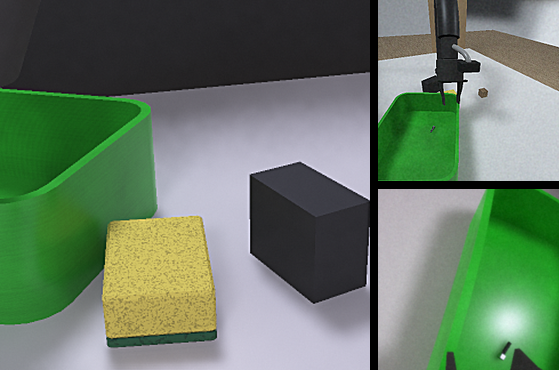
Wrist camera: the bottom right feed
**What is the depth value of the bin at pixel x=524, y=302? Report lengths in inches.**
9.2 in

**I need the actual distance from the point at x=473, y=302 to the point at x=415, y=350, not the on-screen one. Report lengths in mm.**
87 mm

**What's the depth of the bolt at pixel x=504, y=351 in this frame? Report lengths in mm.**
200 mm

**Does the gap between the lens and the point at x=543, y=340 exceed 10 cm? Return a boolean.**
true

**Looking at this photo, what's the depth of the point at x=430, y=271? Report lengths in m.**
0.215 m

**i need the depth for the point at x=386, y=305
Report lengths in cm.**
18.8 cm

